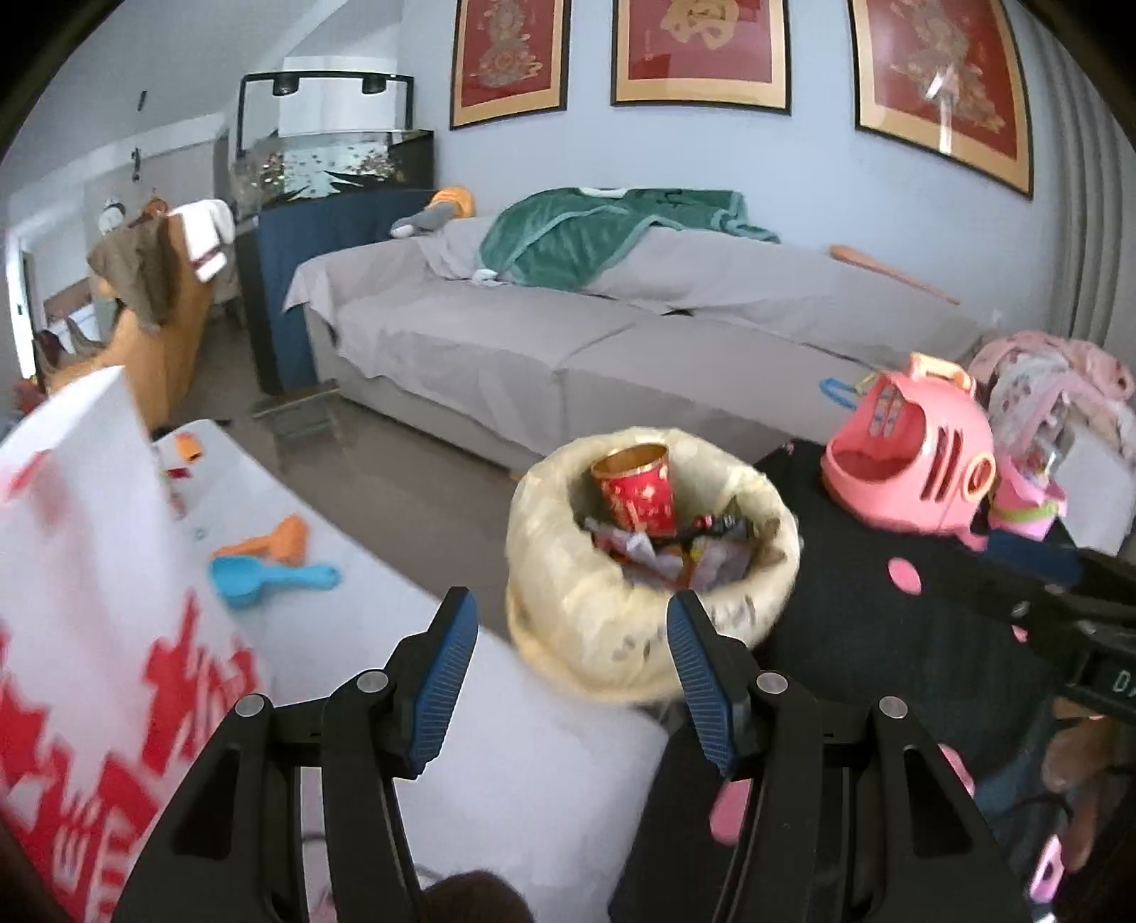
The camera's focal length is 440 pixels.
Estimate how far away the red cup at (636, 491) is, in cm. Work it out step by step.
True size: about 6.2 cm
Endpoints: (603, 495), (671, 487)
Apparent size = sqrt((671 - 603)^2 + (495 - 487)^2) = 68 px
Depth = focal length * true size / apparent size = 440 * 6.2 / 68 = 40.1 cm
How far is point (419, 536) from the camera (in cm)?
106.6
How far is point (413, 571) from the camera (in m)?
0.973
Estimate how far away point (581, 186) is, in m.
1.485
